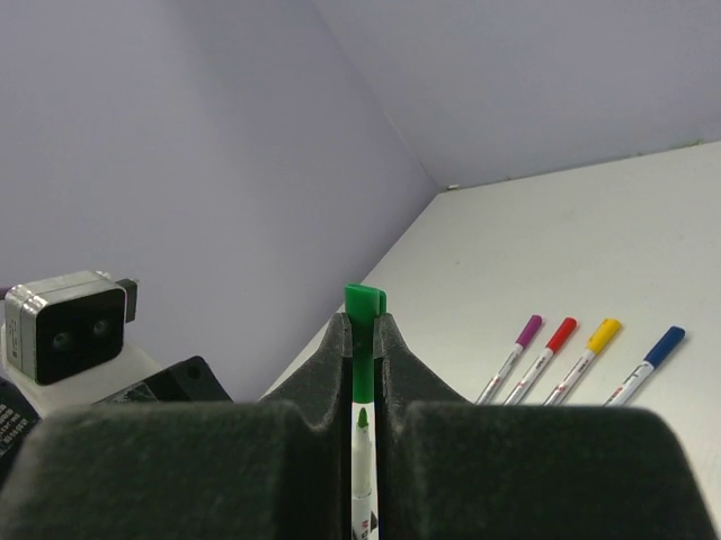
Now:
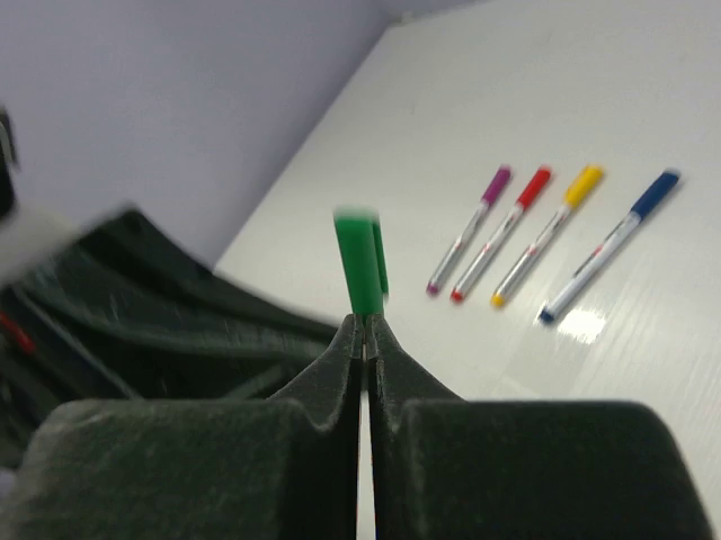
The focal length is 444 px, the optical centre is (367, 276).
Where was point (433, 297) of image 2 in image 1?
hidden
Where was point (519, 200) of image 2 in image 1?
[549, 345]
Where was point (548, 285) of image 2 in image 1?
hidden
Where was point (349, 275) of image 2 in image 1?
moved
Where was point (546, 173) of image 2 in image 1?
[572, 324]
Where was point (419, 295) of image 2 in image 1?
hidden
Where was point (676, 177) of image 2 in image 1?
[681, 333]
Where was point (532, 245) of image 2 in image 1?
[561, 384]
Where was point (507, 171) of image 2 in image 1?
[538, 320]
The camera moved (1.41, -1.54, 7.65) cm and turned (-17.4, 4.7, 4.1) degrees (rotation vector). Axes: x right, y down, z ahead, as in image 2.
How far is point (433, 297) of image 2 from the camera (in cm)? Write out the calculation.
Match in image 1: hidden, so can't triangulate
Estimated depth ≈ 40.1 cm
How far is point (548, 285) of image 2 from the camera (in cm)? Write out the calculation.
Match in image 1: hidden, so can't triangulate
Estimated depth ≈ 33.7 cm
